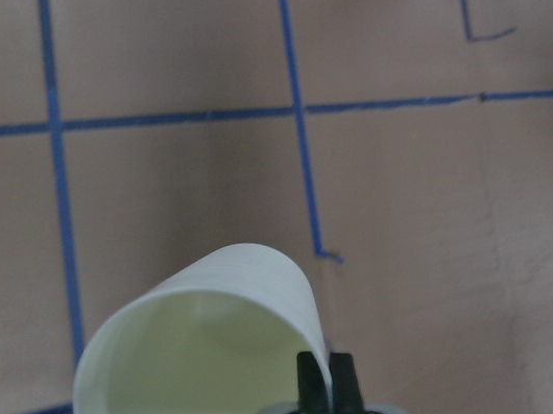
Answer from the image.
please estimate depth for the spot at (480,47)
Around 63.0 centimeters.

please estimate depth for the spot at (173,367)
Around 20.3 centimeters.

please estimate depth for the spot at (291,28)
Around 53.6 centimeters.

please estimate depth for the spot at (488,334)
Around 57.4 centimeters.

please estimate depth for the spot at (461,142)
Around 60.0 centimeters.

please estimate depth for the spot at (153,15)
Around 48.5 centimeters.

